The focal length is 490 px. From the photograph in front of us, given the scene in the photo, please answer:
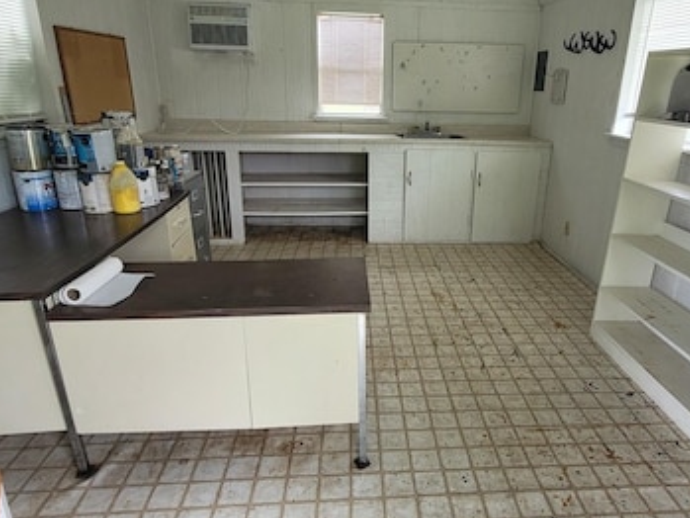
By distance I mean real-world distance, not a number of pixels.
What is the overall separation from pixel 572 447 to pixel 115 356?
1823mm

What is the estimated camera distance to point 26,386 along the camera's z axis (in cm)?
185

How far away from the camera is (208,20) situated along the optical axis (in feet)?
14.7

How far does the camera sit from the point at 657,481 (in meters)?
1.83

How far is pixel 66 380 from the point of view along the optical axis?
6.03 feet

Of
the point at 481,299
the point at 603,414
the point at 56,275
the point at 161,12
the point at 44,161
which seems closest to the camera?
the point at 56,275

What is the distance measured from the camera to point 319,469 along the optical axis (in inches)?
78.7

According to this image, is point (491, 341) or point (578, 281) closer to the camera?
point (491, 341)

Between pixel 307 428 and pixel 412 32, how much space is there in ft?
12.6

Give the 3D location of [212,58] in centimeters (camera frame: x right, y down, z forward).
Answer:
(-121, -190, 473)

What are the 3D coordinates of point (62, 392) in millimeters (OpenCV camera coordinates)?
(-970, 462, 1854)

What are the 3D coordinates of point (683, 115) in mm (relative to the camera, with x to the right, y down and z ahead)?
(1623, -686, 2167)

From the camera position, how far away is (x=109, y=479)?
2016mm

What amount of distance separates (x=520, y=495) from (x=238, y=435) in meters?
1.19

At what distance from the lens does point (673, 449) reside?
1981 millimetres

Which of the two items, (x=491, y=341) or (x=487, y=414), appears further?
(x=491, y=341)

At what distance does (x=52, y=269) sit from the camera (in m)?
1.86

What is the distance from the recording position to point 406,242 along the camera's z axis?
15.3ft

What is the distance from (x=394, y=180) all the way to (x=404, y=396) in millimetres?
2476

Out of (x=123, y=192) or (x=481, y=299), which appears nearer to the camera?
(x=123, y=192)

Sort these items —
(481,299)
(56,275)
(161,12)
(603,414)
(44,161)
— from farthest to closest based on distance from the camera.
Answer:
(161,12)
(481,299)
(44,161)
(603,414)
(56,275)

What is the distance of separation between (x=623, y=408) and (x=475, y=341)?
87 cm

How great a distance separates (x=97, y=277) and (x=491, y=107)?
160 inches
